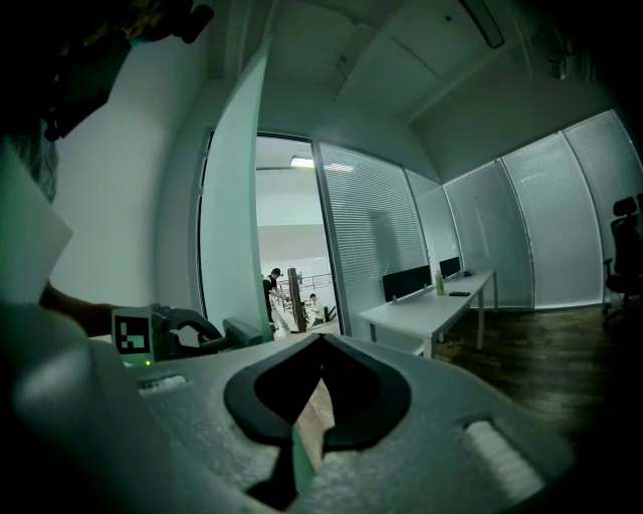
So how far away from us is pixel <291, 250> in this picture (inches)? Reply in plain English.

The z-distance from the camera to pixel <291, 250> is 116.0 inches.

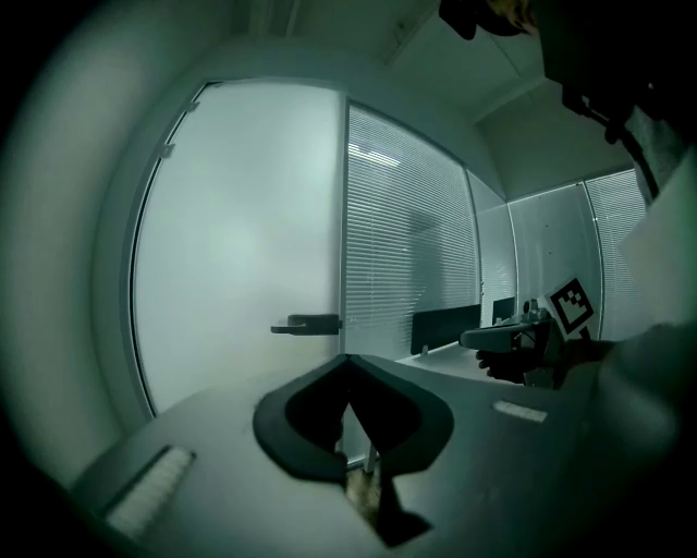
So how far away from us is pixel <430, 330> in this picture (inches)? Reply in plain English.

The z-distance from the camera to pixel <430, 330> is 33.6 inches.

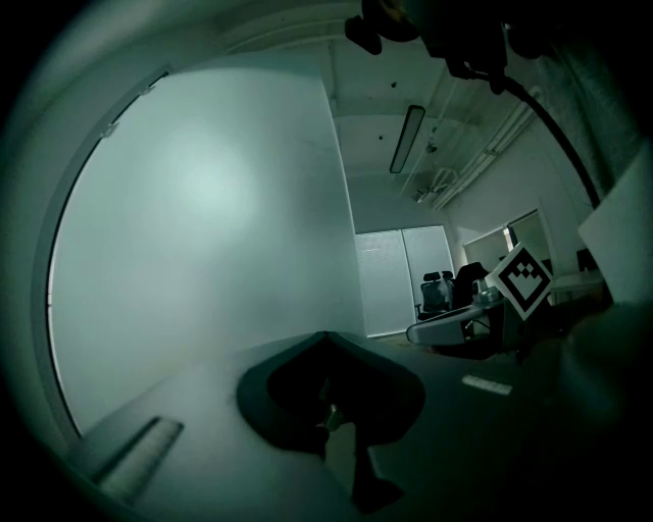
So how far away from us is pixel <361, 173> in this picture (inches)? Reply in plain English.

The z-distance from the camera to pixel <361, 173> is 131.1 inches.

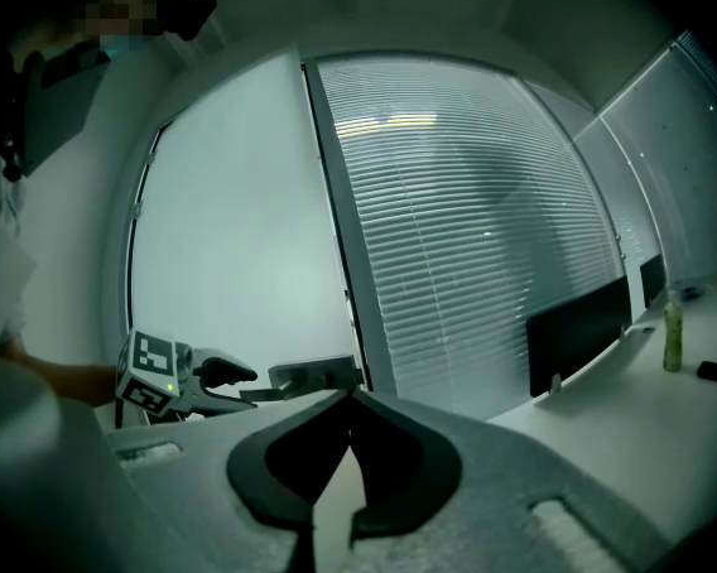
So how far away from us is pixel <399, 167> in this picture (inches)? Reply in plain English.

The z-distance from the camera to pixel <399, 167> is 20.3 inches.

